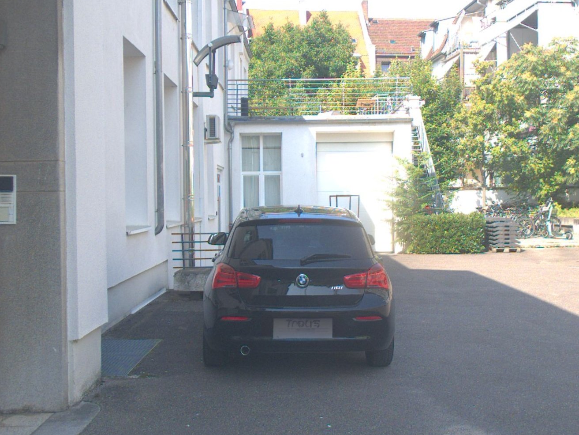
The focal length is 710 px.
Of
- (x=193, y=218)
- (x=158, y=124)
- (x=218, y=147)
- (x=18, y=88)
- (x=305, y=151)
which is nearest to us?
(x=18, y=88)

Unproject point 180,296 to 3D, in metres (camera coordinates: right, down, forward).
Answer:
(-1.64, 1.13, 10.77)

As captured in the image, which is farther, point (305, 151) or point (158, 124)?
point (305, 151)

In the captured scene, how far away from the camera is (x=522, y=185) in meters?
30.7

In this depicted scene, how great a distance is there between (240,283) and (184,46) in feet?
27.7

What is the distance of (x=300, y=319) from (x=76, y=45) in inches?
106

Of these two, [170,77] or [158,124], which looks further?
[170,77]

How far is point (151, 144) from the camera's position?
34.9 ft

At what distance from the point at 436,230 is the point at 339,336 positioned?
579 inches

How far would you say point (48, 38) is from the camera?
4993mm

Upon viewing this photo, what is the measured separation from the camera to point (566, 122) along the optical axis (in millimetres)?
29974

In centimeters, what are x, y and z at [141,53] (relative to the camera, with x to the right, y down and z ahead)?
(-212, -224, 1019)

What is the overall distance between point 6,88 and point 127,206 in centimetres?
407

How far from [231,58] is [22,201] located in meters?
22.3

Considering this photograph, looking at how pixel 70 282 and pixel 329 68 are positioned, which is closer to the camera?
pixel 70 282

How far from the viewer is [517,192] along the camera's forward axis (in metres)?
33.1

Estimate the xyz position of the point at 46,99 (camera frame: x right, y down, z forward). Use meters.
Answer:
(-1.71, -0.80, 5.05)

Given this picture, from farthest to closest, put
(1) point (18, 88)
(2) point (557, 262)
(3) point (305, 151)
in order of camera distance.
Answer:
1. (3) point (305, 151)
2. (2) point (557, 262)
3. (1) point (18, 88)

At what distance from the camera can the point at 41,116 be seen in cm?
505

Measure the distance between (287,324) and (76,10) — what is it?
2866mm

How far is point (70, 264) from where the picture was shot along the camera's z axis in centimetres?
521

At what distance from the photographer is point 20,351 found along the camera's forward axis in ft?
16.7

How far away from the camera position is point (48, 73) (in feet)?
16.6
